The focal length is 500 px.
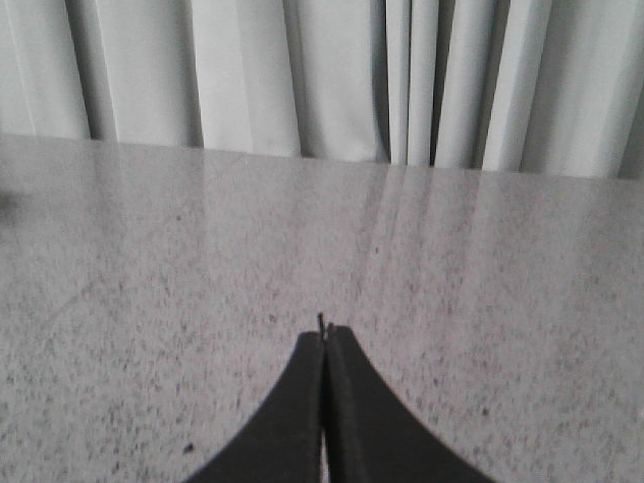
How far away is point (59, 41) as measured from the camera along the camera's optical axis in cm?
61.8

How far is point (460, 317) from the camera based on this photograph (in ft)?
0.999

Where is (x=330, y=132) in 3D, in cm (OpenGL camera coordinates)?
(1.1, 14.2, -65.0)

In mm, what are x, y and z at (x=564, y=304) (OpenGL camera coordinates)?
(155, -40, -321)

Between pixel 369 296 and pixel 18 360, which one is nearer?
pixel 18 360

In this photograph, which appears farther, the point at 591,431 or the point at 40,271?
the point at 40,271

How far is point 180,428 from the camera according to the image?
0.219 meters

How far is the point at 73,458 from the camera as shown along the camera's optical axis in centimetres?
20.4

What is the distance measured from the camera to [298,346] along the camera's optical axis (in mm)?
104

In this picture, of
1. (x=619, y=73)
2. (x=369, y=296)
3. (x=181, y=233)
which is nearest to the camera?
(x=369, y=296)

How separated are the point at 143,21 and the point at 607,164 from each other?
22.39 inches

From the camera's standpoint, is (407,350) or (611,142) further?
(611,142)

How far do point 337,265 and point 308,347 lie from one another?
0.850 ft

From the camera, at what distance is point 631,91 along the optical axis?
0.545 meters

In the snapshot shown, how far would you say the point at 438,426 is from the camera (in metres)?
0.223

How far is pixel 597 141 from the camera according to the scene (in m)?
0.572

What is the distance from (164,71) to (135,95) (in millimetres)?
49

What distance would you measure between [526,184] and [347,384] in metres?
0.518

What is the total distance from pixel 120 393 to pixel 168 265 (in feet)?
0.423

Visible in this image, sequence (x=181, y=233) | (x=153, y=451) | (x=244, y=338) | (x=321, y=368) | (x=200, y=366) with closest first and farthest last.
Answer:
(x=321, y=368) → (x=153, y=451) → (x=200, y=366) → (x=244, y=338) → (x=181, y=233)

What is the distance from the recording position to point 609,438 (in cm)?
22.0

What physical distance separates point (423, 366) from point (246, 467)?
0.208 m

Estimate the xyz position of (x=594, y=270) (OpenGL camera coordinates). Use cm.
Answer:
(19.9, -2.1, -36.6)
